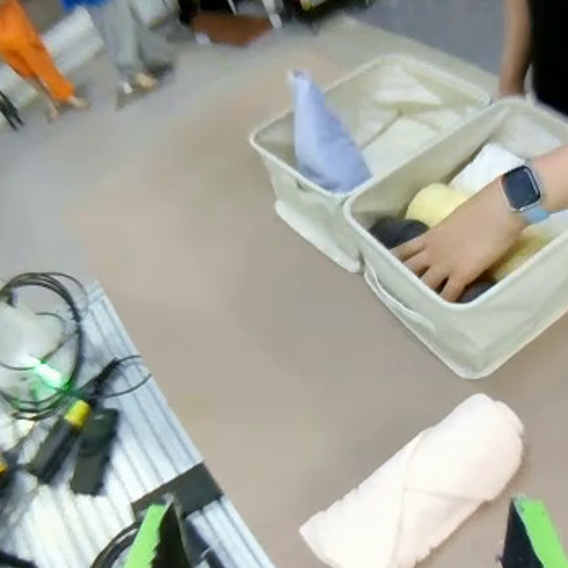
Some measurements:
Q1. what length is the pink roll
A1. 22.0 centimetres

